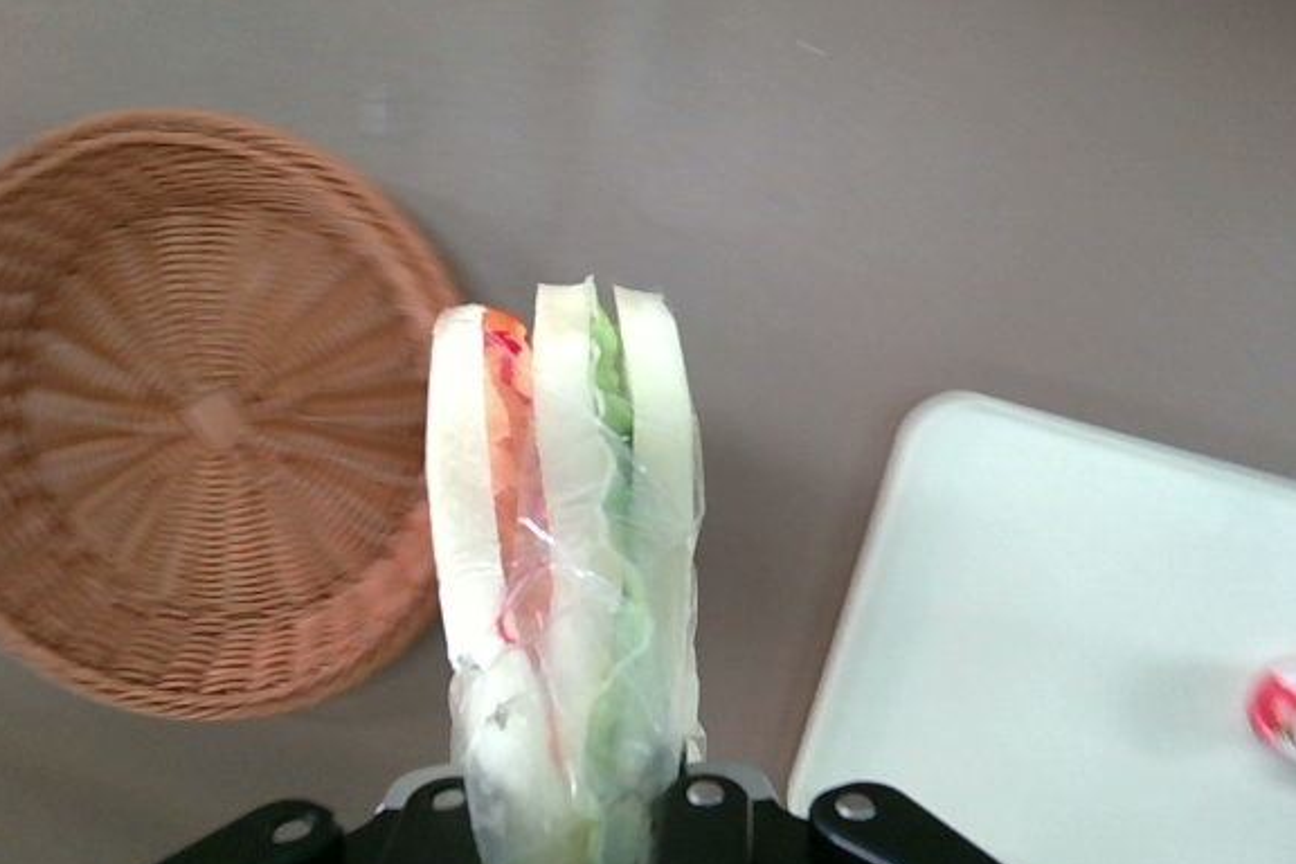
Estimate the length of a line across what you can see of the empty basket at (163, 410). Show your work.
Physical size: about 29.0 cm
Edge pixels: (151, 713), (203, 115)
Size in the image = sqrt((203 - 151)^2 + (713 - 115)^2) = 600 px
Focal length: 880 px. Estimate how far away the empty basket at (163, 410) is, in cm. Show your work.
Distance from the camera = focal length * physical size / size in the image = 880 * 29.0 / 600 = 42.5 cm
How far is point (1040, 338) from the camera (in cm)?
45.5
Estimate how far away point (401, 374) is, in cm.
44.9
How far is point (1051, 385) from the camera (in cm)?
45.7
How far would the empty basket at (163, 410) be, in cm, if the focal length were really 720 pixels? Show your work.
Distance from the camera = focal length * physical size / size in the image = 720 * 29.0 / 600 = 34.8 cm
